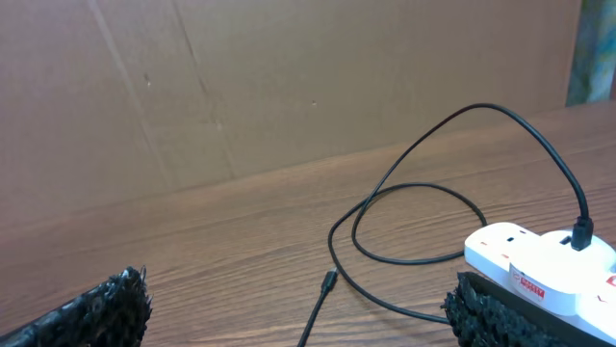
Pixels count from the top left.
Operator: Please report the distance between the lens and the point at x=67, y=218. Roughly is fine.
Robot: Roughly 27 inches from the viewpoint.
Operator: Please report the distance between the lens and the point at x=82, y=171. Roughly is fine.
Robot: Roughly 26 inches from the viewpoint.
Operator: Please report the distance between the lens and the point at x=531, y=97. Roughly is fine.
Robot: Roughly 24 inches from the viewpoint.
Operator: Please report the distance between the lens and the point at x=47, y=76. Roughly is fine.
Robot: Roughly 23 inches from the viewpoint.
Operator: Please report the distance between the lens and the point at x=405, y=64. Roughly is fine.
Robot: Roughly 23 inches from the viewpoint.
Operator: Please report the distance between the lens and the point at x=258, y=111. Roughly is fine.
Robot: Roughly 24 inches from the viewpoint.
